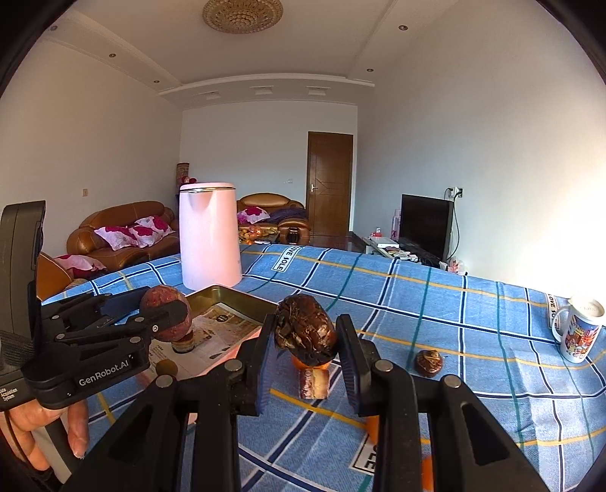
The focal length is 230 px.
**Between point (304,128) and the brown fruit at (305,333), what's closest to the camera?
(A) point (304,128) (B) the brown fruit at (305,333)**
(B) the brown fruit at (305,333)

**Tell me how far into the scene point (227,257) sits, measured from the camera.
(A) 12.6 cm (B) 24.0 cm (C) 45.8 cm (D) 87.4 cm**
(C) 45.8 cm

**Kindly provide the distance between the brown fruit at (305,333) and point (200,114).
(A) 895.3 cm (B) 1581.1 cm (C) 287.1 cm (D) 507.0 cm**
(D) 507.0 cm

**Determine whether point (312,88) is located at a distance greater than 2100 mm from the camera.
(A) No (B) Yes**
(B) Yes

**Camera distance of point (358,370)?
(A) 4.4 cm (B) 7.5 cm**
(B) 7.5 cm

